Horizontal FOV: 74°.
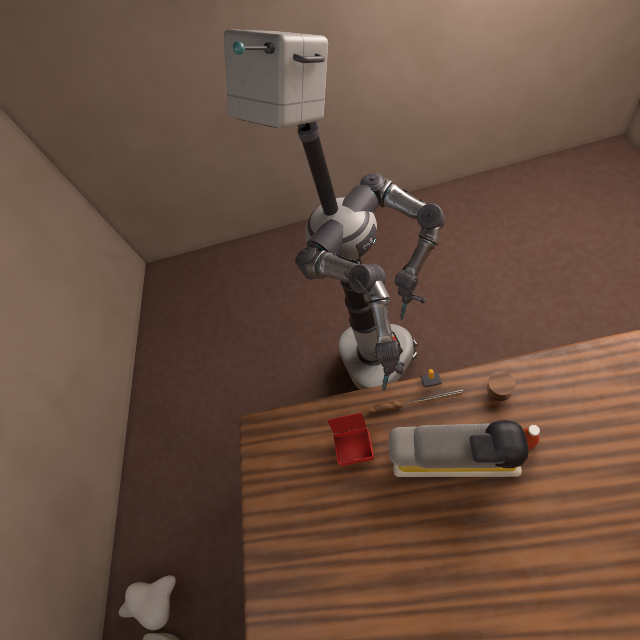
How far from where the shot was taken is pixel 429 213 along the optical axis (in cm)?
138.7

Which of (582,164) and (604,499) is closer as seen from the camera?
(604,499)

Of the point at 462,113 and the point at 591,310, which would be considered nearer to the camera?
the point at 591,310

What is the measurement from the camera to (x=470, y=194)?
9.956ft

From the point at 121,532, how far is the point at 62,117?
2357 millimetres

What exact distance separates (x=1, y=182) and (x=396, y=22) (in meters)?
2.206

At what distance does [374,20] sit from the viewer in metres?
2.185

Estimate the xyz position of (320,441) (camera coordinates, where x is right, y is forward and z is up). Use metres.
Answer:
(0.002, 1.626, -0.466)

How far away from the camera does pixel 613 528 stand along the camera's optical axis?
1285 mm

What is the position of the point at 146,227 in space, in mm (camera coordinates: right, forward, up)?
(-1284, 3139, 684)

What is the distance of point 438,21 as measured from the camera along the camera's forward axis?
2228 millimetres

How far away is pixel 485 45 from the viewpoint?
2.363 metres

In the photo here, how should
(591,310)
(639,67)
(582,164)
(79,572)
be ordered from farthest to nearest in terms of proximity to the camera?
(582,164)
(639,67)
(591,310)
(79,572)

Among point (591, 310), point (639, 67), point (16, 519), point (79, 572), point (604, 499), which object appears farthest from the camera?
point (639, 67)

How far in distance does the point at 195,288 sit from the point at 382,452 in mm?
2134

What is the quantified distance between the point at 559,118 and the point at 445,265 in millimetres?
1250

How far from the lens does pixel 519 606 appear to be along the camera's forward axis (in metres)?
1.243

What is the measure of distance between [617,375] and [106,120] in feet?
9.199

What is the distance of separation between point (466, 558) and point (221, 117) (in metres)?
2.503

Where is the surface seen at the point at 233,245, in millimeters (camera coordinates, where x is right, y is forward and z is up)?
(-678, 3326, 584)

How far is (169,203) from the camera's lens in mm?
2984

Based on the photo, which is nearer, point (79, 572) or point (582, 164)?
point (79, 572)

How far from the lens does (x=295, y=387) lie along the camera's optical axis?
258.6 cm
